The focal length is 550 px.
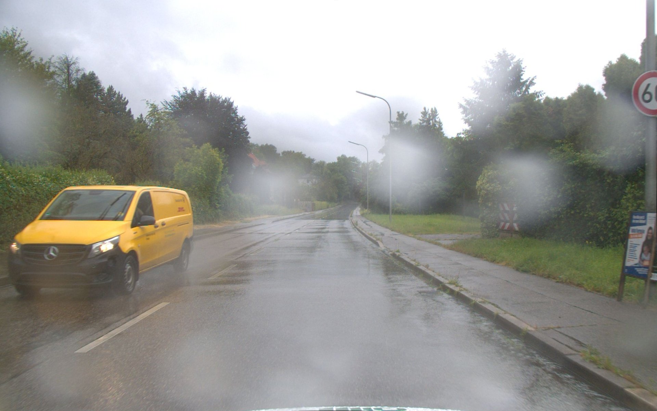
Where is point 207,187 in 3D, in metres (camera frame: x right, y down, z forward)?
(-9.37, -1.07, 40.91)

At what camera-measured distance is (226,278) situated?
39.2 ft

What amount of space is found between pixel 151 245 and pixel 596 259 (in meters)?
8.69

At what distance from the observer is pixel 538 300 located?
26.8 feet

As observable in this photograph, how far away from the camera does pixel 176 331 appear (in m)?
6.75

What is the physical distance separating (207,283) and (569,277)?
6.75m

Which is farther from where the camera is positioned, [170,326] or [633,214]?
[633,214]

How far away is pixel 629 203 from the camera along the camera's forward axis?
13295 mm

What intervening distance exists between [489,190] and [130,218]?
52.0 ft

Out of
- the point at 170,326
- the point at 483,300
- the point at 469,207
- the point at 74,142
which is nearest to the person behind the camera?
the point at 170,326

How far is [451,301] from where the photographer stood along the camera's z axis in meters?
9.16

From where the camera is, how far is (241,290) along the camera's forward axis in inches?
400

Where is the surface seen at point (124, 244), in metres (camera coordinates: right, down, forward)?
(-3.74, 0.72, 9.86)

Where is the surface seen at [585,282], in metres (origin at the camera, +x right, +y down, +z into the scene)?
(4.20, 1.28, 9.22)

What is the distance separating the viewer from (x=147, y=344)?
6208 millimetres

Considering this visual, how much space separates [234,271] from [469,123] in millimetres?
49170

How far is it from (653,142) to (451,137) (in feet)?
182

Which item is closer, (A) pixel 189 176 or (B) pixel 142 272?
(B) pixel 142 272

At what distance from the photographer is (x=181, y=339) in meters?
6.44

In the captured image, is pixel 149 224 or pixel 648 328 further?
pixel 149 224

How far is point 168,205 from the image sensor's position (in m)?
11.9

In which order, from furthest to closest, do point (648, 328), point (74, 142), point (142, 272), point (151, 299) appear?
point (74, 142) → point (142, 272) → point (151, 299) → point (648, 328)

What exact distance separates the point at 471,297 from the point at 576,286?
1.98 m
